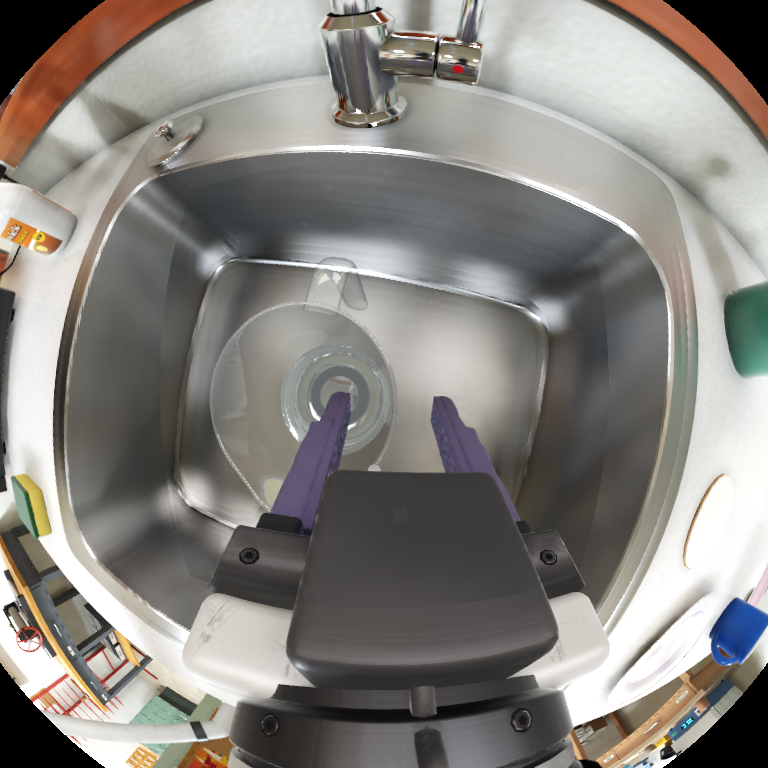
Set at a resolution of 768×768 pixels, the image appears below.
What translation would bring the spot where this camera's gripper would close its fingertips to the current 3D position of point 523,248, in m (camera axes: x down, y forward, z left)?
(-0.123, 0.026, -0.108)

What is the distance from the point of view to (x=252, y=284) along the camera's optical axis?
1.031 ft

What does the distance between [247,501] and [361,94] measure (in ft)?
1.329

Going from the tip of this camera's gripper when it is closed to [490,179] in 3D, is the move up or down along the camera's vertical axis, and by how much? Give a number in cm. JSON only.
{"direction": "up", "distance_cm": 13.9}

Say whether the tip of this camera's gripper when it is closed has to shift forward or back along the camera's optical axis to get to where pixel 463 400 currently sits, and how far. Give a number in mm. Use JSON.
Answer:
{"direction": "forward", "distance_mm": 126}

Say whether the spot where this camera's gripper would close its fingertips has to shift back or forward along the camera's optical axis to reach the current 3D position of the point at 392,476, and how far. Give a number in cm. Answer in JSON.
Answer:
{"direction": "back", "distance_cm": 12.0}

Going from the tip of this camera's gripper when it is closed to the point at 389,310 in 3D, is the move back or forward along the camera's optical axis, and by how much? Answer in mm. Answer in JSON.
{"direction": "forward", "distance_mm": 134}

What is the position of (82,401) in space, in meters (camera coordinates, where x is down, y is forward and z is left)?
(0.017, 0.164, 0.290)

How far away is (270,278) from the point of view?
0.313 m

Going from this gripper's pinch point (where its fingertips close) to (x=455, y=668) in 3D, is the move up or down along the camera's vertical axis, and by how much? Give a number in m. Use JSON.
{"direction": "down", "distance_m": 0.015}

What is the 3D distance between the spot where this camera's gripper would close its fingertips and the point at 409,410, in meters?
0.132

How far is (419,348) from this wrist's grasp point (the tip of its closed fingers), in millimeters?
144

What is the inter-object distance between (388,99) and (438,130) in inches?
1.53

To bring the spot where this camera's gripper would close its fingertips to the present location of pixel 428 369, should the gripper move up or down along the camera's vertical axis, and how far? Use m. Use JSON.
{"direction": "up", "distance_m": 0.029}

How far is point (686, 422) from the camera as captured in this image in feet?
0.370

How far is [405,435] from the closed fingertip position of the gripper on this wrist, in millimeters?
136

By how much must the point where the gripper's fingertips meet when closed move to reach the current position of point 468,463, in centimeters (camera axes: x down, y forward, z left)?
(1.7, -6.5, -2.8)

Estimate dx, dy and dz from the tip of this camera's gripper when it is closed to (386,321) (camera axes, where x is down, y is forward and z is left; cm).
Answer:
(-8.1, 13.4, 0.2)

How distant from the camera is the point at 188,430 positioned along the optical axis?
0.313m

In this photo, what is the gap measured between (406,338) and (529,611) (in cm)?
28.8
